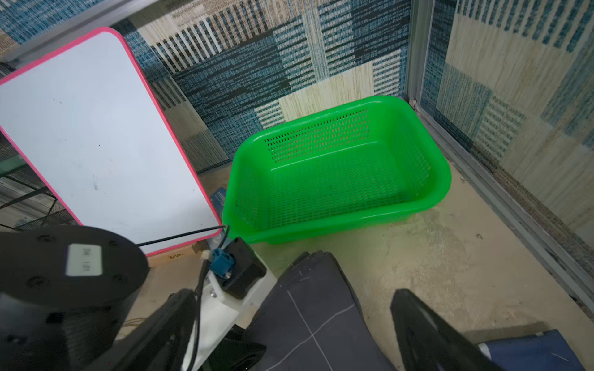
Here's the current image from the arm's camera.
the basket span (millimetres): 376
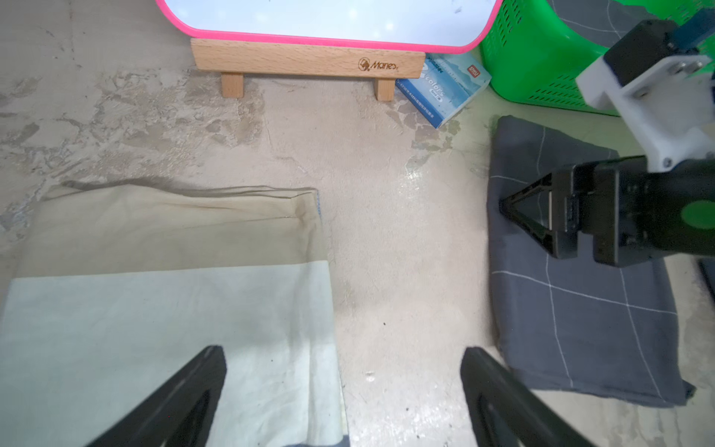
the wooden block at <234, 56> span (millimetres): 187
